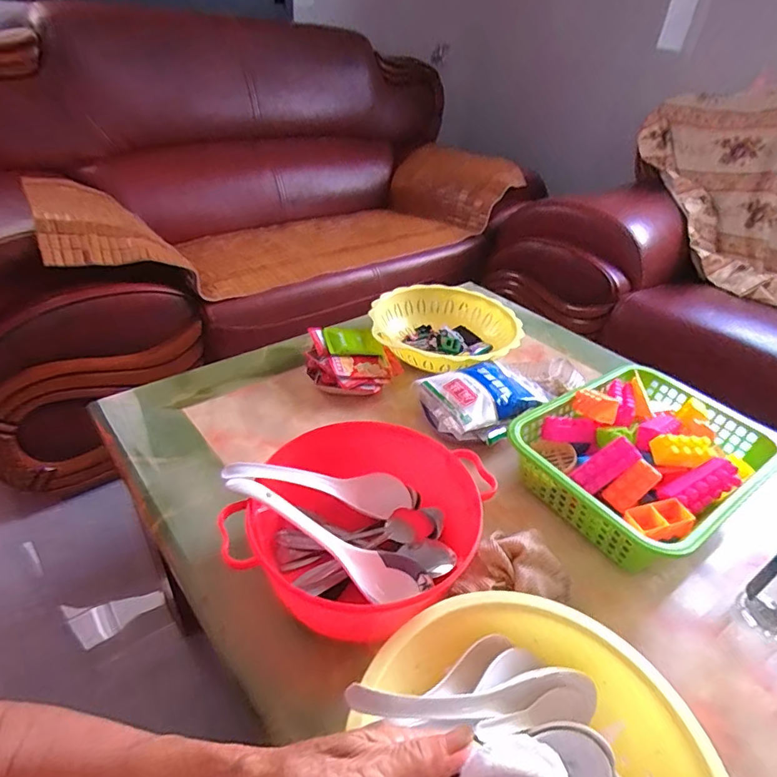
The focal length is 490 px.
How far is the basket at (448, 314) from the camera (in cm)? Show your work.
Endpoints: (373, 336), (515, 314)
Real size ~ 24.3 cm
Size in pixels = sqrt((515 - 373)**2 + (336 - 314)**2) = 144 px
Distance from the camera = focal length * real size / size in pixels = 490 * 24.3 / 144 = 82.7 cm
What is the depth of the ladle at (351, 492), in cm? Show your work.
Endpoints: (222, 470), (417, 503)
Real size ~ 20.3 cm
Size in pixels = sqrt((417 - 222)**2 + (503 - 470)**2) = 198 px
Distance from the camera = focal length * real size / size in pixels = 490 * 20.3 / 198 = 50.2 cm
